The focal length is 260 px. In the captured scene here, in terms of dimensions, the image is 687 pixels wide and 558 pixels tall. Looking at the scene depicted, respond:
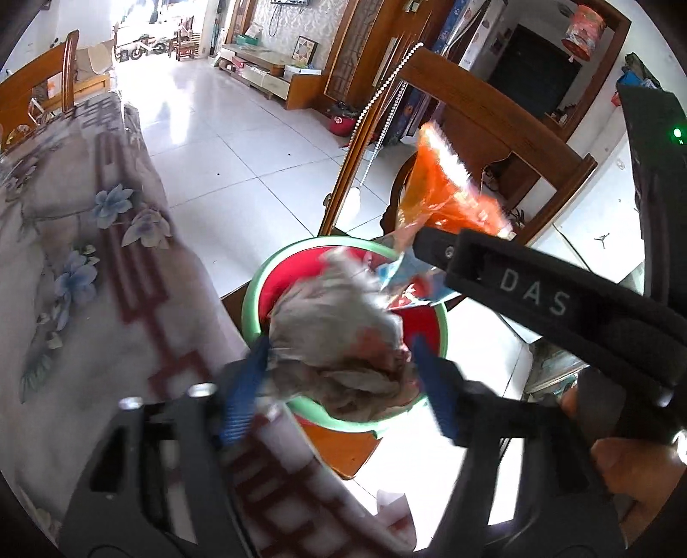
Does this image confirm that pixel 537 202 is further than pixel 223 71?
No

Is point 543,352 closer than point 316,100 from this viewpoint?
Yes

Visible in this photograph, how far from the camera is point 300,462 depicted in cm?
12.7

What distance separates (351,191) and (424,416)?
846 millimetres

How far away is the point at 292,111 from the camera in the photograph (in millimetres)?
2081

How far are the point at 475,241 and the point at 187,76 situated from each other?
3.86m

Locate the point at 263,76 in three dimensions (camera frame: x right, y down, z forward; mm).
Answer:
(-778, -1933, 2044)

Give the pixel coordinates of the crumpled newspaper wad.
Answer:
[339,339]

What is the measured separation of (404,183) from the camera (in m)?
0.49

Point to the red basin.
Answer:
[296, 274]

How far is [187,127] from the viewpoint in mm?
1569

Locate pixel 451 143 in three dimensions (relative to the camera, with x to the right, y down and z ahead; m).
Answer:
(0.196, -0.224, 0.404)

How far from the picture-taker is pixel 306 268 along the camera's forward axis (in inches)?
13.97

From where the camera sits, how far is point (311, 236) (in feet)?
4.15

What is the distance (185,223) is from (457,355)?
4.662 feet

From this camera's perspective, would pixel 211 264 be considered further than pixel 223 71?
No

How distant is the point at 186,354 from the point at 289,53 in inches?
125.59

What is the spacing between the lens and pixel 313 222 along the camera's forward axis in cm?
132.5

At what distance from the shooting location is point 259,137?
1.68 meters
